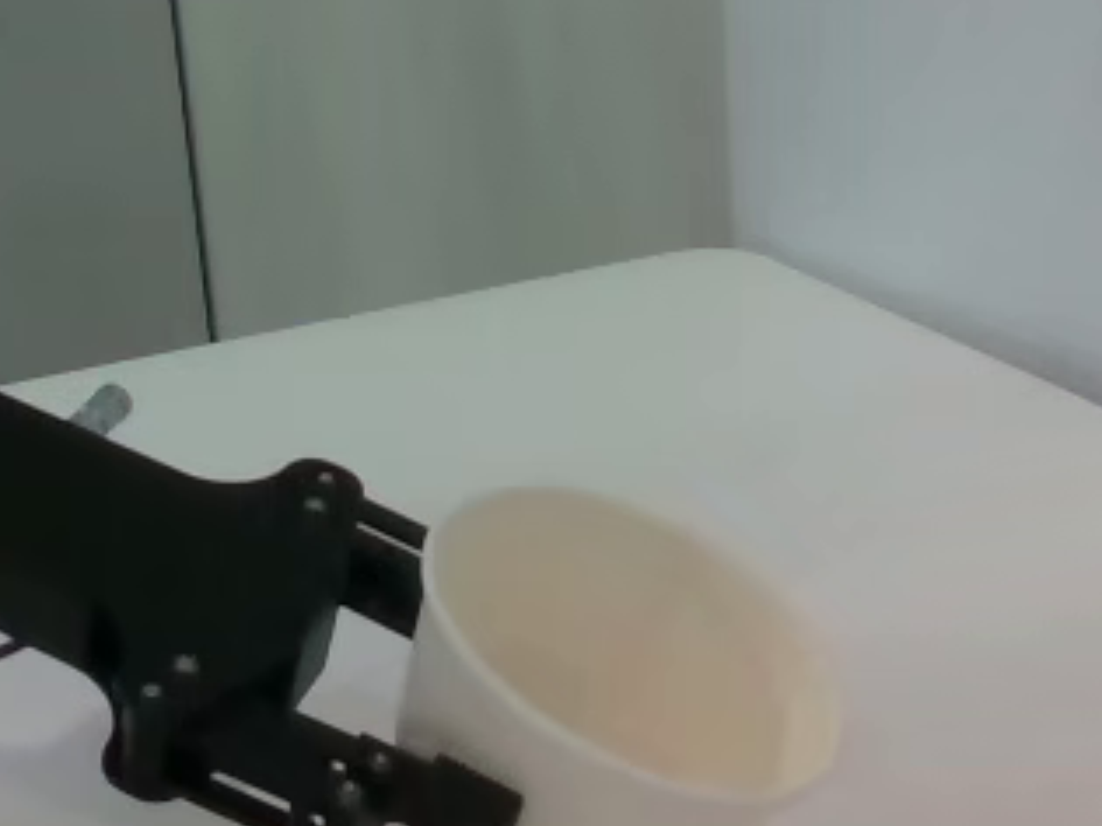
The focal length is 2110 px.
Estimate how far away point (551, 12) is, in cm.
128.4
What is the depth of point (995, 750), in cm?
52.9
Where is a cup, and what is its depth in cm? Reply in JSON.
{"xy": [606, 666], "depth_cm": 44.5}
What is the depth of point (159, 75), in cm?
206.2
